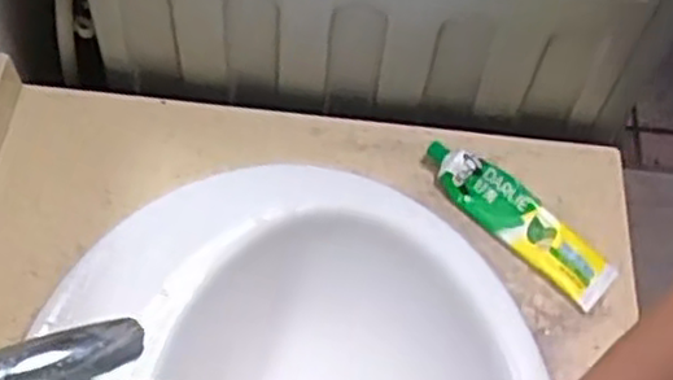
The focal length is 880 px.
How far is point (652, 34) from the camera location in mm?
775

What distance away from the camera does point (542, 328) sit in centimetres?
80.3

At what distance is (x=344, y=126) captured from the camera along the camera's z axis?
2.933ft

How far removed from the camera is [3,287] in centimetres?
78.4

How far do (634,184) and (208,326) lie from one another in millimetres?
1169

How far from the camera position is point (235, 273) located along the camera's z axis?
33.53 inches

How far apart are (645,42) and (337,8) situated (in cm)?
28.0

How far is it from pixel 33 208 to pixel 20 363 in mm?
277

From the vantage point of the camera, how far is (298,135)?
0.887 m

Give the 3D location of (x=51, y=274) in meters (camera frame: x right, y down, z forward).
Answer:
(-0.255, 0.074, 0.796)

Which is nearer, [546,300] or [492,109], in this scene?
[546,300]

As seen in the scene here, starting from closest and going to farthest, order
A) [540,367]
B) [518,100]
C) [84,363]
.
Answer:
[84,363] → [540,367] → [518,100]

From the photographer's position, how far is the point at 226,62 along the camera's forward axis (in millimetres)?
885

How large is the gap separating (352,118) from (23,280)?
349 millimetres

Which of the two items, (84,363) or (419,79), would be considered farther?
(419,79)

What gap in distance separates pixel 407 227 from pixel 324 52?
18.9 centimetres

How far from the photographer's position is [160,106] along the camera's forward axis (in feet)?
2.928

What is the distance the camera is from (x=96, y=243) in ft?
2.631

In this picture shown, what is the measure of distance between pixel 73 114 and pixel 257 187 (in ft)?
0.654

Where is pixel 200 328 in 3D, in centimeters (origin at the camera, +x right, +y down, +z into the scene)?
(-12.9, 13.1, 84.8)

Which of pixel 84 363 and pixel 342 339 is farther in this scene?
pixel 342 339

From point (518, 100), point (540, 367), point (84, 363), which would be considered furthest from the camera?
point (518, 100)

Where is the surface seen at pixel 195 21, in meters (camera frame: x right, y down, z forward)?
(-0.136, -0.163, 0.838)
